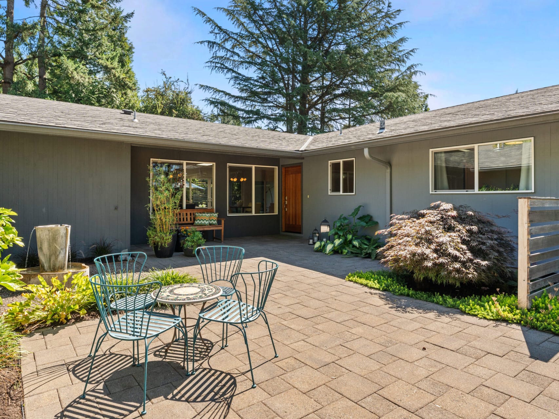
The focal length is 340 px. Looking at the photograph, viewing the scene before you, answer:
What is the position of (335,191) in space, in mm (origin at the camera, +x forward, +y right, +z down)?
(9180, 1499, -482)

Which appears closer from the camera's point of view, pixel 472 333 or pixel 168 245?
pixel 472 333

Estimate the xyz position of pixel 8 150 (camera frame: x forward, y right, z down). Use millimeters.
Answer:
(6082, -4848, -1063)

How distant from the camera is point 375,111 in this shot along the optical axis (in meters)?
18.7

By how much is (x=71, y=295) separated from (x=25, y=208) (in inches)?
149

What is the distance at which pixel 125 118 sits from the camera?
26.2 feet

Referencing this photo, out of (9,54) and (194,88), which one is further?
(194,88)

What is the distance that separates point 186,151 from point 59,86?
386 inches

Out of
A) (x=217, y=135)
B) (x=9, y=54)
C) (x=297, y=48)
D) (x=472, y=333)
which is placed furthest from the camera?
(x=297, y=48)

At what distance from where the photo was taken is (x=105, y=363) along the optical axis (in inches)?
105

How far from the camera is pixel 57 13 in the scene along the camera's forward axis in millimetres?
15219

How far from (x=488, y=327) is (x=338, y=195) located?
580 centimetres

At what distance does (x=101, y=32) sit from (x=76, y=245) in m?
13.4

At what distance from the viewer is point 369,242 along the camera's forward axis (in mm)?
7734

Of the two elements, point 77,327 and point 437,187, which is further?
point 437,187

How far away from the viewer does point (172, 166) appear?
29.6 ft

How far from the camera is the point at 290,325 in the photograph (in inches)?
136

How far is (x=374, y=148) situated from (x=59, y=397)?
285 inches

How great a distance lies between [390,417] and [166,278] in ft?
10.6

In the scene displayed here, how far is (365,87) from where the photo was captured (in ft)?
60.6

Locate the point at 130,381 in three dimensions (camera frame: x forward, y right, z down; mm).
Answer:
(2410, -1055, 1218)

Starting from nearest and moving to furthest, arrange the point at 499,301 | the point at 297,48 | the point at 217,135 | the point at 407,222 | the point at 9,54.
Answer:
the point at 499,301 → the point at 407,222 → the point at 217,135 → the point at 9,54 → the point at 297,48

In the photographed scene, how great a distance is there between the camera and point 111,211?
7113 mm
